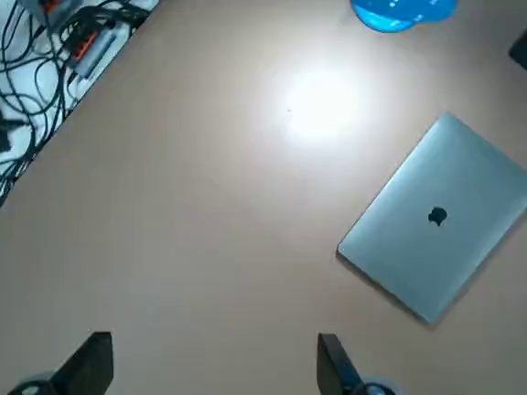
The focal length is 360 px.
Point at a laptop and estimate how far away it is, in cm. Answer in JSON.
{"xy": [450, 201], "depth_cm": 59.8}
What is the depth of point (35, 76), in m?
0.622
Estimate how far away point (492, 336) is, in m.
0.611
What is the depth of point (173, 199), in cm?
62.3
